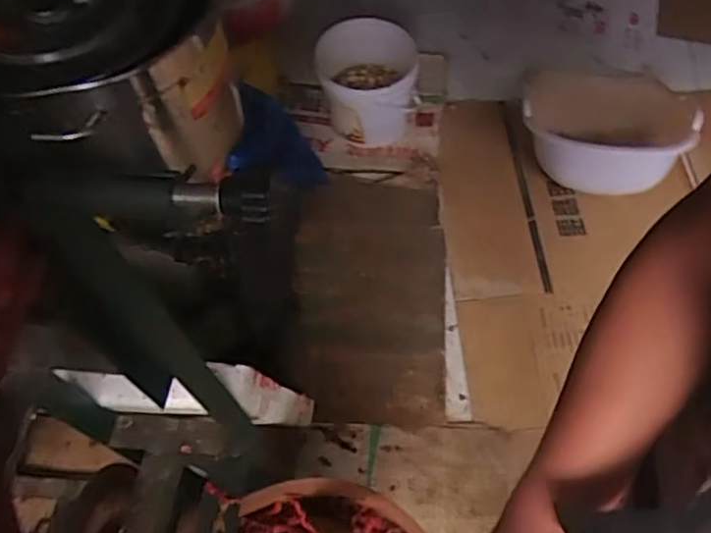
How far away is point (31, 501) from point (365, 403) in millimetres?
621

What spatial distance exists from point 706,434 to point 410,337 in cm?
99.6

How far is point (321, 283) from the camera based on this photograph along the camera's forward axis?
145.0cm

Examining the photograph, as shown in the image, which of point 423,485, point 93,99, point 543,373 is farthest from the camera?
point 543,373

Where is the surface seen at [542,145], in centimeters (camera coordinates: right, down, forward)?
(42.6, -27.5, 147.8)

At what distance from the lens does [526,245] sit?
5.029ft

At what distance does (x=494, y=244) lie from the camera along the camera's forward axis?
152.3 centimetres

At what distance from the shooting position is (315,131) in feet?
5.512

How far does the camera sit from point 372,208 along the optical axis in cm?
153.2

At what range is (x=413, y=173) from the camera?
1.593m

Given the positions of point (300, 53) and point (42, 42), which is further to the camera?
point (300, 53)

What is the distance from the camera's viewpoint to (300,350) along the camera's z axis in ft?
4.412

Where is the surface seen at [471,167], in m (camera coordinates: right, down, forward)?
(0.288, -0.244, 1.616)

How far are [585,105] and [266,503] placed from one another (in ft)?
3.985

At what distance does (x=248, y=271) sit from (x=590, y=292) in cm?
77.3

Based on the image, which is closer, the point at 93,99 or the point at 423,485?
the point at 93,99

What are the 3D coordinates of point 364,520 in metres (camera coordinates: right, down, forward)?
(0.014, 0.350, 0.918)

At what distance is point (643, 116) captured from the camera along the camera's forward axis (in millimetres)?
1601

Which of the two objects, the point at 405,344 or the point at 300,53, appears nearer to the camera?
the point at 405,344

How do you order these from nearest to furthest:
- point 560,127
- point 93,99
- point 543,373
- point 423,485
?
point 93,99 → point 423,485 → point 543,373 → point 560,127

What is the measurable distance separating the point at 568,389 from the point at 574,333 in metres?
1.027

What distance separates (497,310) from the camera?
1.429m

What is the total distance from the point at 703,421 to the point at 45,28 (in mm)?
800
